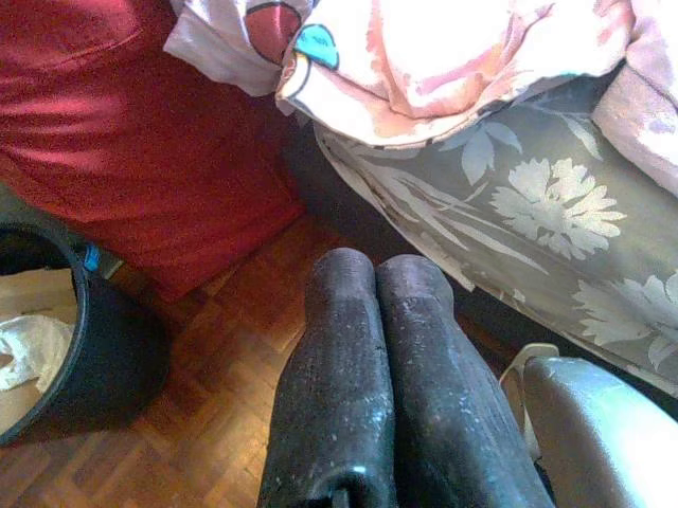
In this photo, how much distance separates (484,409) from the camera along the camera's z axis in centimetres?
5.7

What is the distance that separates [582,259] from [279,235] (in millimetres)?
592

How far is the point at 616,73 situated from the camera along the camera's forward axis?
34.7 centimetres

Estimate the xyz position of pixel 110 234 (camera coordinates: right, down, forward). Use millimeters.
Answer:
(-324, -34, 603)

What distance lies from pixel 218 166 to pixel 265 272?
0.828 ft

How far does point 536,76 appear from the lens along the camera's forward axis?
0.986 ft

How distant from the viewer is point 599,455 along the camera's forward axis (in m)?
0.236

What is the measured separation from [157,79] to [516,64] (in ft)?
1.297

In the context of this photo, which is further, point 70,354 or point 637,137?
point 70,354

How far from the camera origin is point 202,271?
810mm

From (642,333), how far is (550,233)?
0.150 meters

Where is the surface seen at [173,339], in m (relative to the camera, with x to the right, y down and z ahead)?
(-0.319, 0.155, 0.818)

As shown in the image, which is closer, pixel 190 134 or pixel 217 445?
pixel 190 134

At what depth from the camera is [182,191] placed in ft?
2.078

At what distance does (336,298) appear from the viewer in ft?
0.249

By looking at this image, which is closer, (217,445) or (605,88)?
(605,88)

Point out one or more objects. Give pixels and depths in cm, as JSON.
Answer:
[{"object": "black bin", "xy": [75, 349], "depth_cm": 50.7}, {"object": "wooden parquet floor", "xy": [212, 401], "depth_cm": 75.9}]

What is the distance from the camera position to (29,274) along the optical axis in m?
0.648
